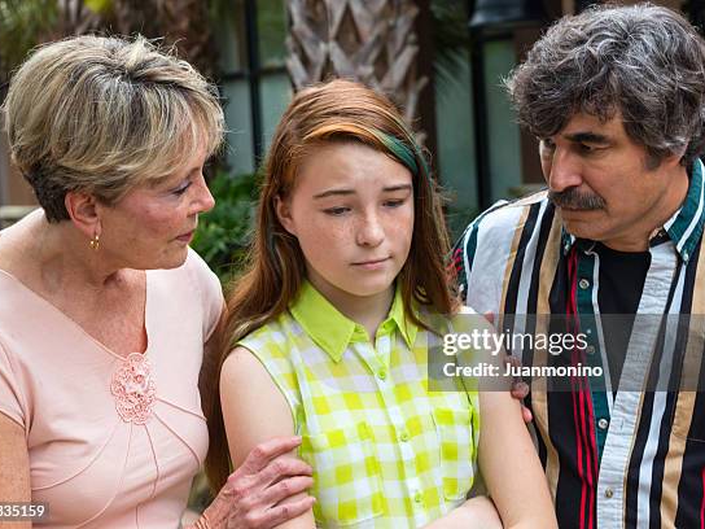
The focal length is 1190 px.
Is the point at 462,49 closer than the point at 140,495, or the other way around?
the point at 140,495

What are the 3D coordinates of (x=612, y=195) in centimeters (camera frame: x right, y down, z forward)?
(60, -16, 277)

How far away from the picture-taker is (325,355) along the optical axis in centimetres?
263

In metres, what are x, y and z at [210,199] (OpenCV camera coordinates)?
(-0.31, -0.14, 2.62)

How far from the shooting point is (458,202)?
8716 millimetres

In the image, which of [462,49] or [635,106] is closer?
[635,106]

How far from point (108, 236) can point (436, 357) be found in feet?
2.53

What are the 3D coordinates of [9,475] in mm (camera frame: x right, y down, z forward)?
(-713, 438, 2481)

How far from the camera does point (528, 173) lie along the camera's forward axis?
8316 millimetres

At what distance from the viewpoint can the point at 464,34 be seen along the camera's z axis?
855 cm

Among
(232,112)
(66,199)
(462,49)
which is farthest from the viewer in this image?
(232,112)

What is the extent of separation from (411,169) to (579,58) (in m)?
0.51

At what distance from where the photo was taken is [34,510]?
2557mm

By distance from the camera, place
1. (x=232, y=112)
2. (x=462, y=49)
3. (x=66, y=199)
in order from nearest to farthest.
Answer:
1. (x=66, y=199)
2. (x=462, y=49)
3. (x=232, y=112)

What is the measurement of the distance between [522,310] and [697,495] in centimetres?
60

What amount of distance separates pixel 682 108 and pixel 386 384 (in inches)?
38.4

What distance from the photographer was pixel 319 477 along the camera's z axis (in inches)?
99.0

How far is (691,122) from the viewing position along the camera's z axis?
2872 mm

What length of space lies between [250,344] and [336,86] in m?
0.60

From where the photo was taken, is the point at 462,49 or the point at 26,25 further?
the point at 26,25

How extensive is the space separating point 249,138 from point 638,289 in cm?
771

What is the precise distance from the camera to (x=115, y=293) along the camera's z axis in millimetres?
2816

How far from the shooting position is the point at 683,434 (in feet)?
9.06
